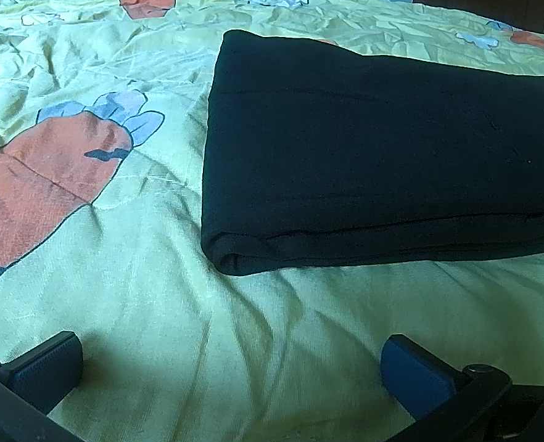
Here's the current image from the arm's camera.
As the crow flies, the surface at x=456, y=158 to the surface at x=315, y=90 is 3.7 inches.
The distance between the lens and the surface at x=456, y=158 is 8.3 inches.
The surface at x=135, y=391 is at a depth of 5.1 inches.
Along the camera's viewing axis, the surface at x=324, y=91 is 10.3 inches out.
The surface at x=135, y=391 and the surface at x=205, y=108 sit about 7.4 inches from each other.
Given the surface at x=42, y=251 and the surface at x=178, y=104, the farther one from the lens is the surface at x=178, y=104.
